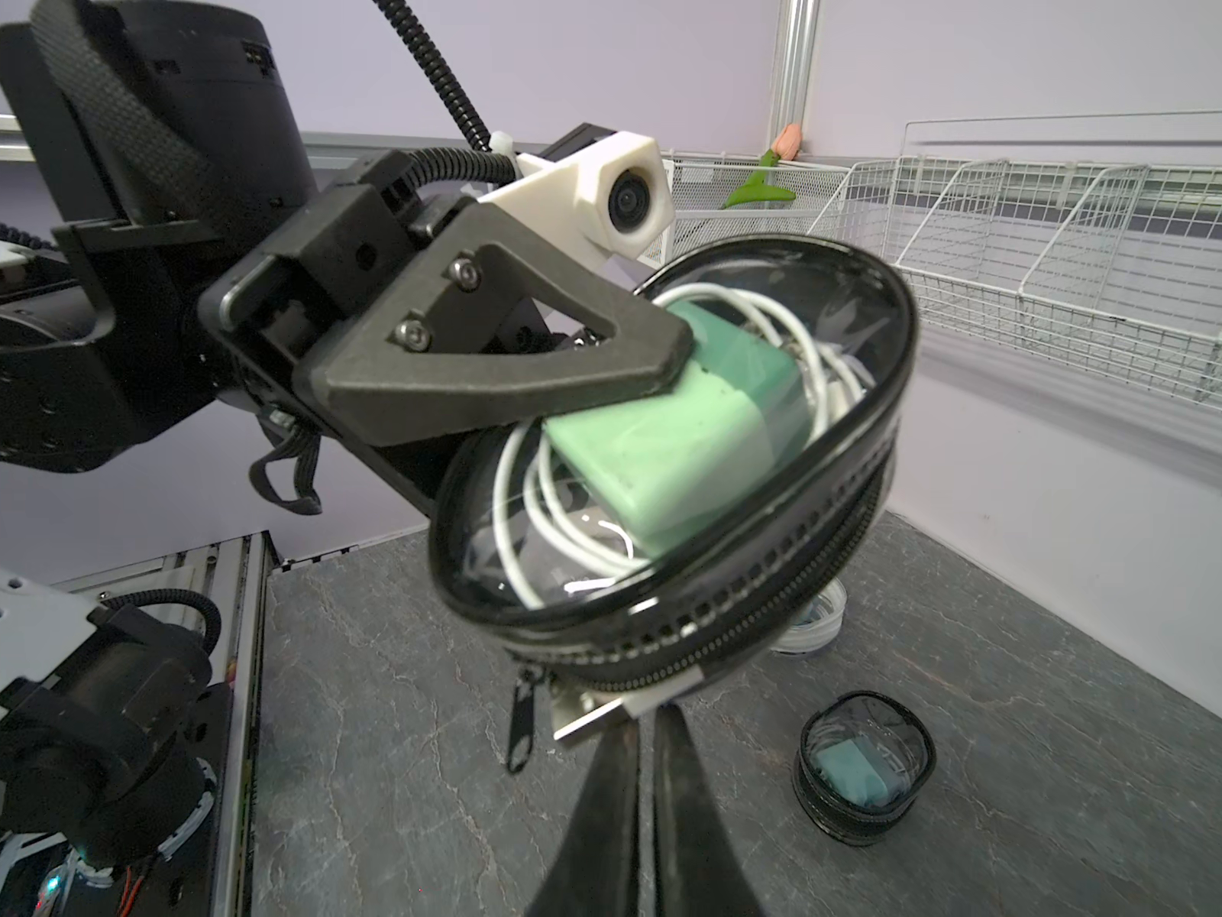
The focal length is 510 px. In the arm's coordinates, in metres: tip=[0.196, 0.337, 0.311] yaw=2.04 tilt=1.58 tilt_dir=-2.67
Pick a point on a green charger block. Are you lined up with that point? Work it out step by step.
Green charger block: pixel (669, 456)
Where the gripper would land, going straight down: (642, 738)
Offset right in the image ≈ 0.004 m
Offset up in the image ≈ 0.018 m
Image right, in the arm's axes = (cos(yaw), sin(yaw)) = (cos(2.04), sin(2.04)) = (-0.452, 0.892)
Image up, in the arm's axes = (-sin(yaw), cos(yaw)) = (-0.892, -0.452)
Move = offset right × image right + offset up × image up = 0.004 × (-0.452, 0.892) + 0.018 × (-0.892, -0.452) = (-0.018, -0.005) m
Target = tip + move = (0.196, 0.337) + (-0.018, -0.005) = (0.178, 0.332) m
Distance to move = √((-0.018)² + (-0.005)²) = 0.019 m
Lined up (within 0.02 m)? 0.019 < 0.02, so yes
